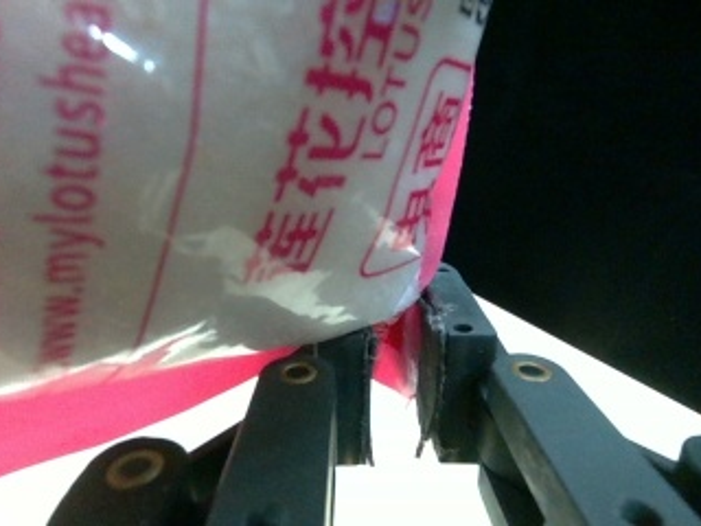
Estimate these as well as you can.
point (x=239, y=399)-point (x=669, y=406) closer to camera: Point (x=239, y=399)
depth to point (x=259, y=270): 0.065 metres
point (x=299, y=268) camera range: 0.068 metres
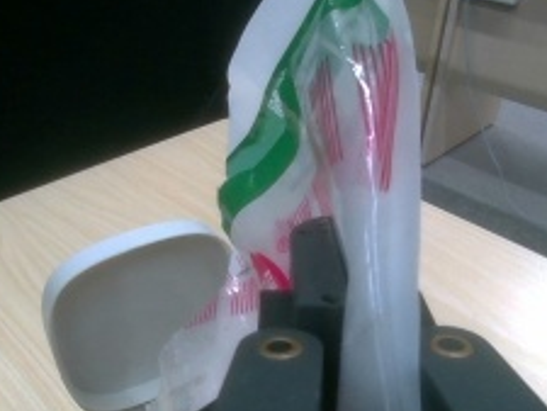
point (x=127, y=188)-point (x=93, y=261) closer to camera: Point (x=93, y=261)
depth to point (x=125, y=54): 0.770 metres
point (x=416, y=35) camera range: 1.634 metres
